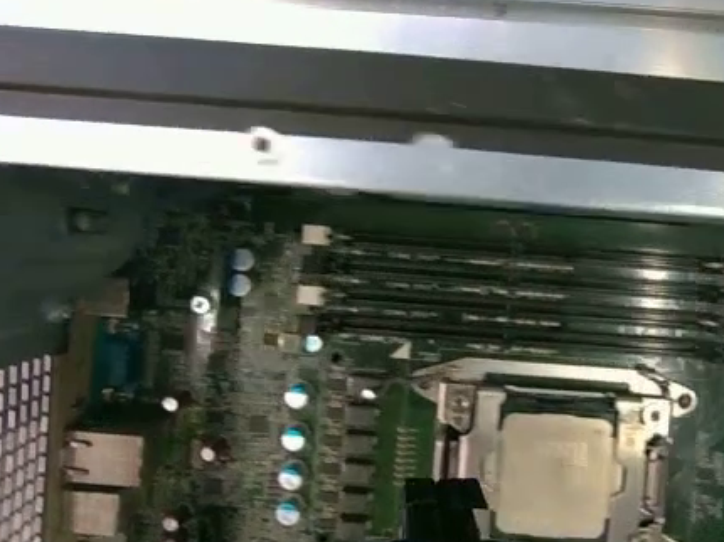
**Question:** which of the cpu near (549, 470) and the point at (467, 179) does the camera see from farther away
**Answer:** cpu near (549, 470)

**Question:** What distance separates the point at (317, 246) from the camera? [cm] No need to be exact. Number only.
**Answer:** 23

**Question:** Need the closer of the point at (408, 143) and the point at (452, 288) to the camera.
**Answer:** point at (408, 143)

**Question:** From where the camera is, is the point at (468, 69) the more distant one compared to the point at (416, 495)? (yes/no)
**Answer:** no

